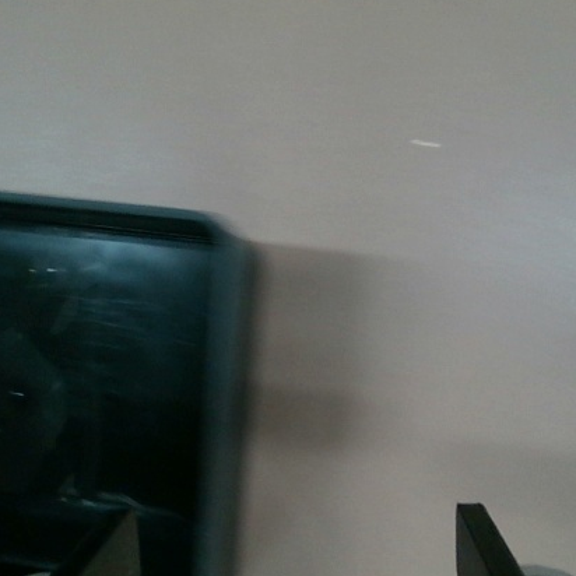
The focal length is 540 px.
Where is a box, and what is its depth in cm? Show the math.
Location: (67, 336)
Edges: (46, 569), (69, 201)
Size in the image = √((69 - 46)² + (569 - 201)²) = 369 px
Actual size ≈ 23.5 cm
Distance from the camera = focal length × actual size / size in the image = 540 × 23.5 / 369 = 34.4 cm
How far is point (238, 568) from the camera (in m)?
0.338
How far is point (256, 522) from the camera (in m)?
0.335
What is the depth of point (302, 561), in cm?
33.4
